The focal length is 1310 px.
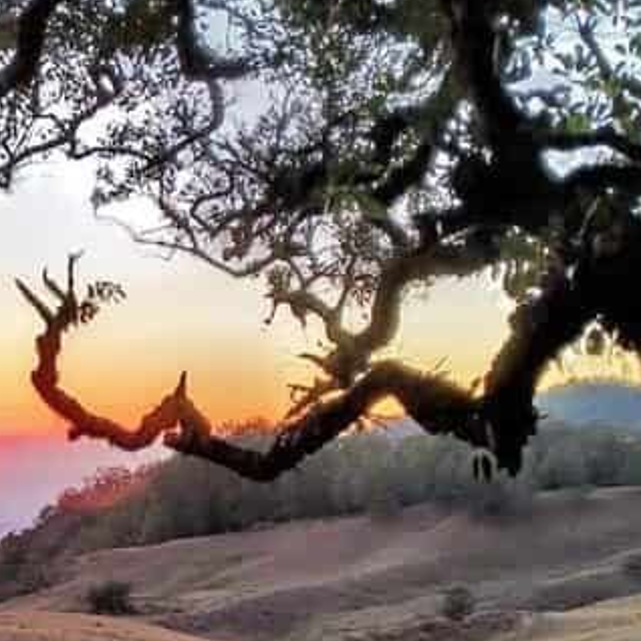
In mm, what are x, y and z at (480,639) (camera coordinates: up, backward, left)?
(-6610, -27081, -3304)

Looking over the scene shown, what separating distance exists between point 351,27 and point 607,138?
110 inches

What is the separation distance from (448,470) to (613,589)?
50.3 feet

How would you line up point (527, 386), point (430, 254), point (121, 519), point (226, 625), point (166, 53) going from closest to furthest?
point (527, 386)
point (430, 254)
point (166, 53)
point (226, 625)
point (121, 519)

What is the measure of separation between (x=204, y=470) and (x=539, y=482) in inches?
546

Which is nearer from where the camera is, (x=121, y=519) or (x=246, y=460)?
(x=246, y=460)

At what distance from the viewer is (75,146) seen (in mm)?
7607

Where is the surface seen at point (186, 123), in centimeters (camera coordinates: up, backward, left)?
(116, -781, 80)

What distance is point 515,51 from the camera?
494 cm

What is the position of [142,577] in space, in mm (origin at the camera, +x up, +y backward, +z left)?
(-8227, -41235, 5700)

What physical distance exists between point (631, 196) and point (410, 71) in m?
2.08

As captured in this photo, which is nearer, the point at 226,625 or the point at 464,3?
the point at 464,3

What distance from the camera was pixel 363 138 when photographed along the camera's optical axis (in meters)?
6.25

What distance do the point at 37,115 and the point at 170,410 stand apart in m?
3.25

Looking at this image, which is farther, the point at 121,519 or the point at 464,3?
the point at 121,519

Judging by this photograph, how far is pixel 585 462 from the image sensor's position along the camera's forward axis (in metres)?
49.9

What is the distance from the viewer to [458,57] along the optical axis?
483 cm

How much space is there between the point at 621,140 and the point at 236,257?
3140mm

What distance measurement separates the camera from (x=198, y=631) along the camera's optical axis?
3232 centimetres

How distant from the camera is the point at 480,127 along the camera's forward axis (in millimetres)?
4878

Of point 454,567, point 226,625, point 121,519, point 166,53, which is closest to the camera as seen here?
point 166,53

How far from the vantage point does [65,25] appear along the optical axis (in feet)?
24.1

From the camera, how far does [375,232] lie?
239 inches
